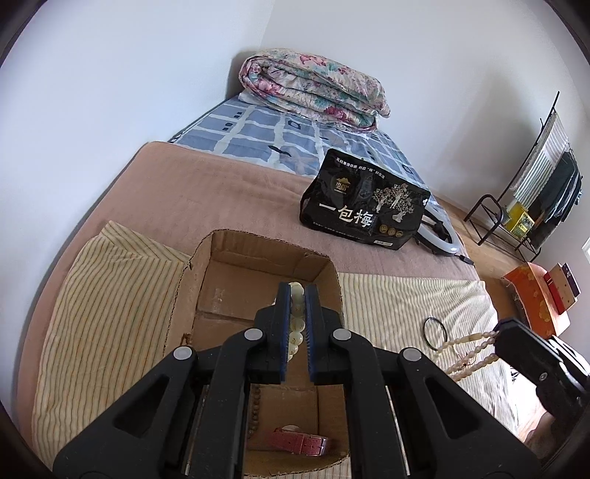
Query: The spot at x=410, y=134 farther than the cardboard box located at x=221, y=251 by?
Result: 1.167 m
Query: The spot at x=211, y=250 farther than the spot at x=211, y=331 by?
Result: 0.057 m
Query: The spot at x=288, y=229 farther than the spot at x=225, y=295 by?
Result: 0.134 m
